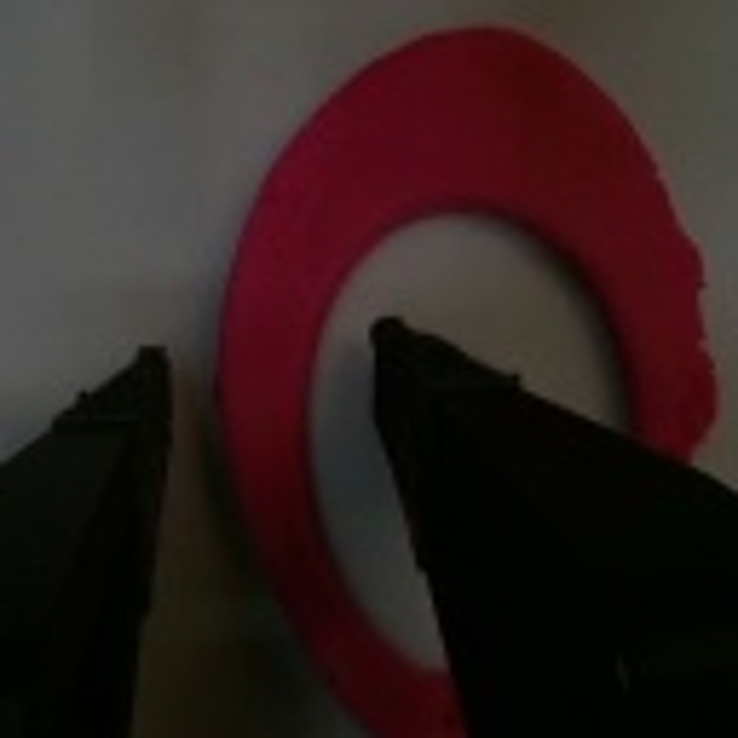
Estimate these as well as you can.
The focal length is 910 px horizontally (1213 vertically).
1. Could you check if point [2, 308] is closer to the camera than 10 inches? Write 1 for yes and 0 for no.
1
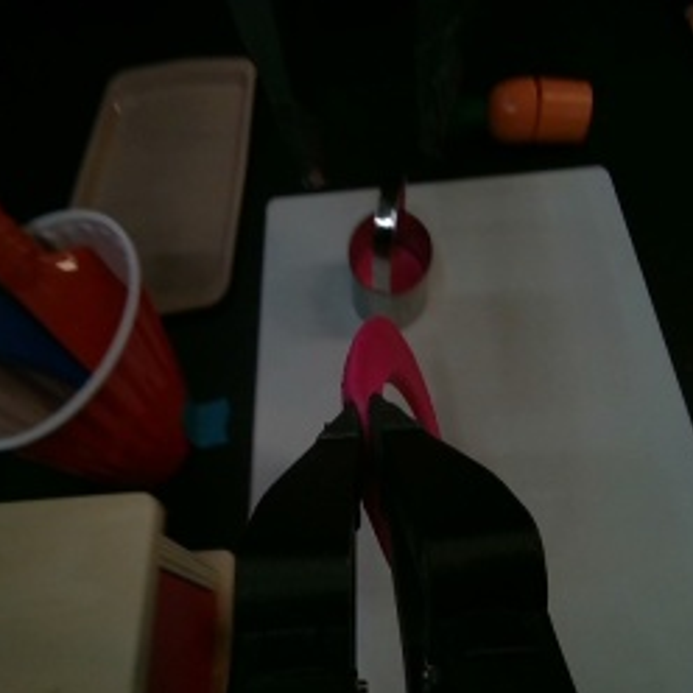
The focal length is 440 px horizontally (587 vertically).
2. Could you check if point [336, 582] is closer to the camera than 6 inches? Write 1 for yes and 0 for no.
1
